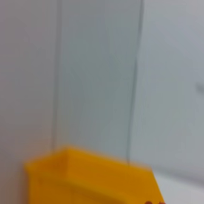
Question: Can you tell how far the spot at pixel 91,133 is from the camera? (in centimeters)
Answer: 62.7 centimeters

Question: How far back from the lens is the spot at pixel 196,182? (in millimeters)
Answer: 804 millimeters

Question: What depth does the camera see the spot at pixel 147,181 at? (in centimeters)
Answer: 49.5 centimeters

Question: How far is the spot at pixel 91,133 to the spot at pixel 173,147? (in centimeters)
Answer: 32.9 centimeters

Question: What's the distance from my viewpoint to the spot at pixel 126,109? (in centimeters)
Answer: 79.0 centimeters

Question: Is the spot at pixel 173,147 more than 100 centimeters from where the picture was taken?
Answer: No

